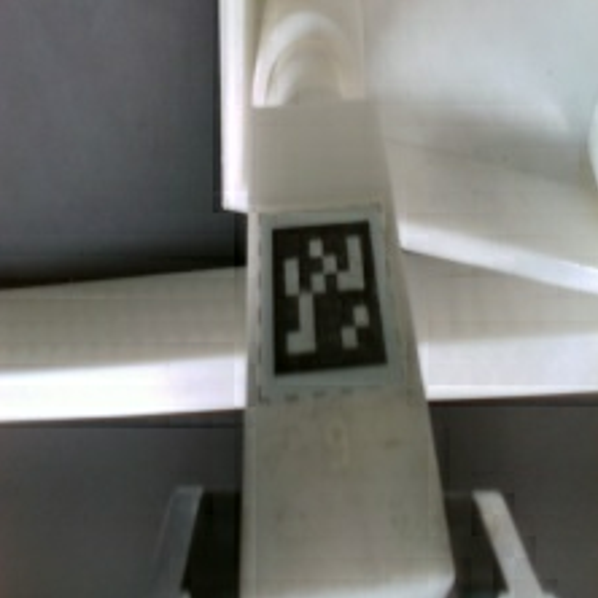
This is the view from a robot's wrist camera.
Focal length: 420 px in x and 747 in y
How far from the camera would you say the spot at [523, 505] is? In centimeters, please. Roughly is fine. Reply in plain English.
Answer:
26 centimetres, roughly.
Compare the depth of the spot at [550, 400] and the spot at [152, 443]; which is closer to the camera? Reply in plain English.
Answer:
The nearer one is the spot at [550, 400].
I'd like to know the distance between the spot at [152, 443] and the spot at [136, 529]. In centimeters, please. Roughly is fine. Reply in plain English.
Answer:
Approximately 7 centimetres.
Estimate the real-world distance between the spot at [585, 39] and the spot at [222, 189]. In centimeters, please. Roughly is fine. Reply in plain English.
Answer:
Roughly 14 centimetres in a straight line.
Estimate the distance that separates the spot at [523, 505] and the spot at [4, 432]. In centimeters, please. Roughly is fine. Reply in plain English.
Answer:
That's roughly 32 centimetres.
